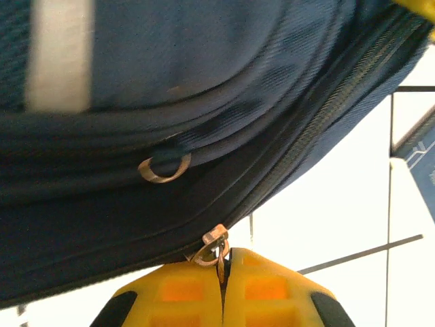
Prompt: Depth estimate for pixel (433, 104), please.
(A) 0.175 m
(B) 0.382 m
(C) 0.834 m
Response: A

Prompt: From where this photo was taken, how far away is the backpack at (170, 102)?
(A) 0.059 m
(B) 0.042 m
(C) 0.029 m
(D) 0.083 m
Response: D

Prompt: Determine whether pixel (353, 256) is positioned farther from the camera than pixel (22, 186).
(A) No
(B) Yes
Response: B

Prompt: How far apart, point to point, are the backpack at (170, 102) and pixel (259, 181)?
(A) 0.045 m
(B) 0.096 m
(C) 0.021 m
(D) 0.205 m
Response: A

Prompt: How far off is pixel (259, 181) from whoever took this picture?
(A) 0.060 m
(B) 0.104 m
Response: B

Prompt: Give an estimate of the distance between pixel (353, 256) and pixel (194, 288).
(A) 0.093 m
(B) 0.182 m
(C) 0.130 m
(D) 0.255 m
Response: C

